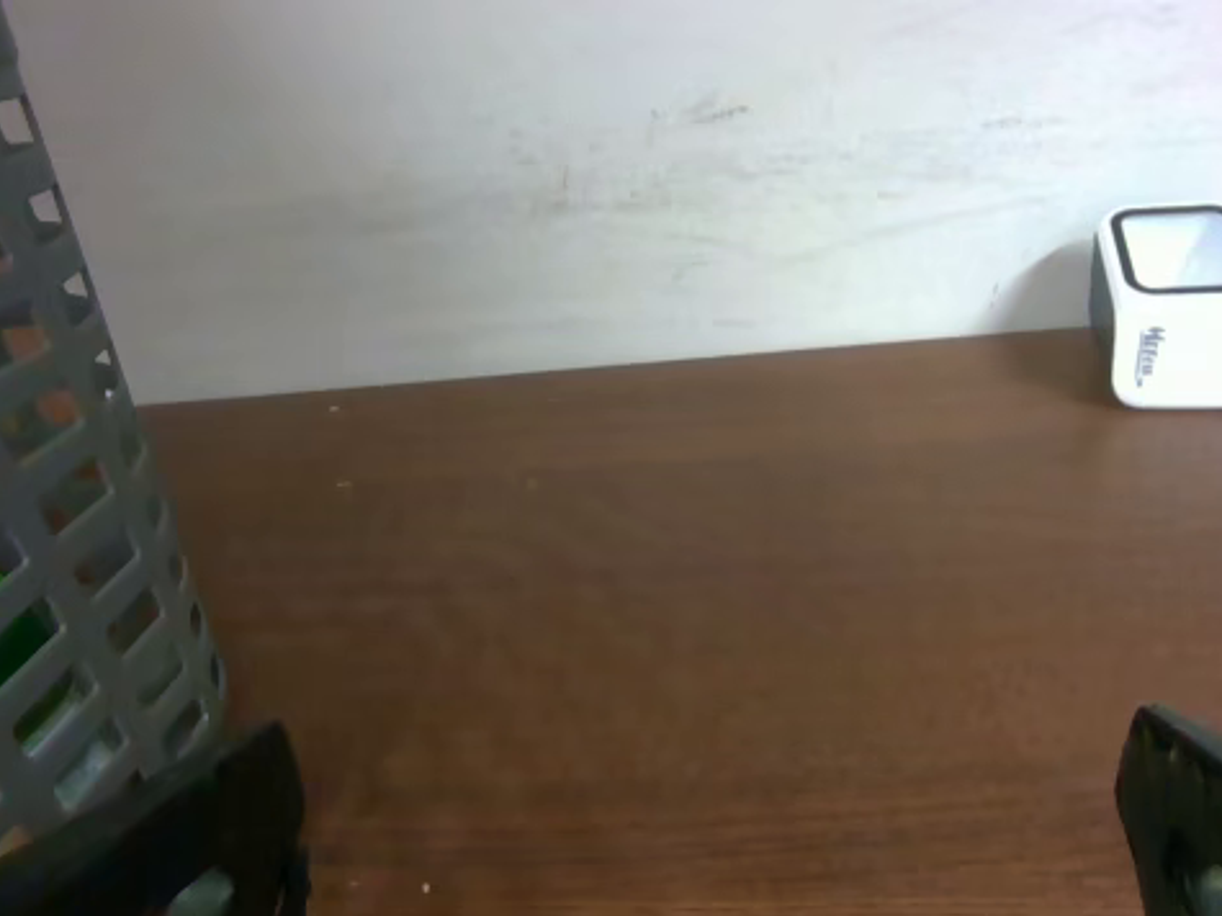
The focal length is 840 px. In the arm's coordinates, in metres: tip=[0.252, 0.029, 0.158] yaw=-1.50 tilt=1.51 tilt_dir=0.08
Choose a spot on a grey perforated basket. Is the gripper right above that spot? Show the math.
Grey perforated basket: pixel (63, 683)
Where the gripper would land: below the image
Offset right in the image ≈ -0.206 m
Offset up in the image ≈ 0.117 m
Image right, in the arm's axes = (cos(yaw), sin(yaw)) = (cos(-1.50), sin(-1.50)) = (0.071, -0.997)
Image up, in the arm's axes = (-sin(yaw), cos(yaw)) = (0.997, 0.071)
Move = offset right × image right + offset up × image up = -0.206 × (0.071, -0.997) + 0.117 × (0.997, 0.071) = (0.102, 0.214) m
New position = tip + move = (0.252, 0.029) + (0.102, 0.214) = (0.354, 0.243) m
Distance to move = √(0.102² + 0.214²) = 0.237 m
Lined up (within 0.02 m)? 0.237 ≥ 0.02, so no
